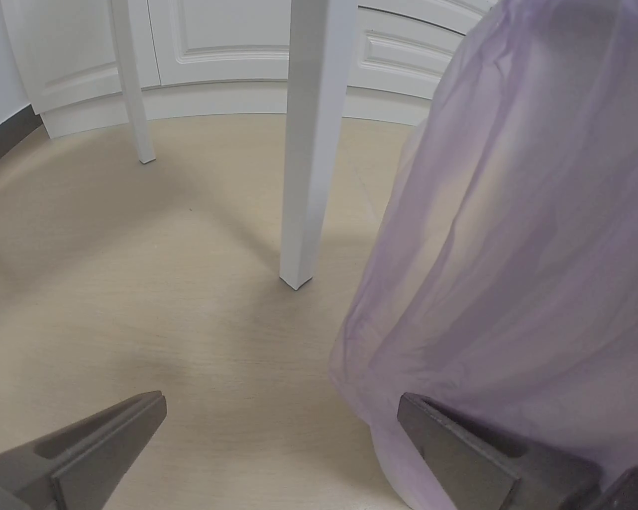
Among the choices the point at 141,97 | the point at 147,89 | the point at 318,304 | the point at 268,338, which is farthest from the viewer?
the point at 147,89

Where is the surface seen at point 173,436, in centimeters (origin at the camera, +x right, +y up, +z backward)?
(-10.3, -13.5, -14.4)

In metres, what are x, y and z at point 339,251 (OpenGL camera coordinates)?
(0.024, 0.004, -0.300)

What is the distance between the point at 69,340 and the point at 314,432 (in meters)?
0.24

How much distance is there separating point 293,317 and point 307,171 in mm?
133

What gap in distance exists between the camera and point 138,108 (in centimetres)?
31.9

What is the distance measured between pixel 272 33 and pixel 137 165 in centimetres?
39.4

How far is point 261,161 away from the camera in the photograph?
0.42 m

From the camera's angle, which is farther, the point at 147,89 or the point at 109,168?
the point at 147,89

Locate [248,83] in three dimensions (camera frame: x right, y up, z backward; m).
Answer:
(-0.152, 0.406, -0.528)

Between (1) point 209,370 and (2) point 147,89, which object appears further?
(2) point 147,89

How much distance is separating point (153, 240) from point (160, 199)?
9.0 cm

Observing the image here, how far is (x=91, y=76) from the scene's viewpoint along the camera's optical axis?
0.39m

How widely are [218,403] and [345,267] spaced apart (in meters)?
0.19

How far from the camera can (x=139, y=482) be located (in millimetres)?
113

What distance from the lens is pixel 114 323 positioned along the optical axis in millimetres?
191

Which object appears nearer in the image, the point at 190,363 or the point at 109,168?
the point at 190,363

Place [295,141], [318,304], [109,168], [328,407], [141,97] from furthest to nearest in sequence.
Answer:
1. [109,168]
2. [141,97]
3. [318,304]
4. [328,407]
5. [295,141]

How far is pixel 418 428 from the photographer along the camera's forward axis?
0.259ft

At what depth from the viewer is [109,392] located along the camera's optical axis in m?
0.15

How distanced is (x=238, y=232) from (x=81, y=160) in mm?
445

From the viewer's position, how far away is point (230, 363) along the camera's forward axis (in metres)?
0.19

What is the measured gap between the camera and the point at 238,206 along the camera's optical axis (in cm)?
33.2
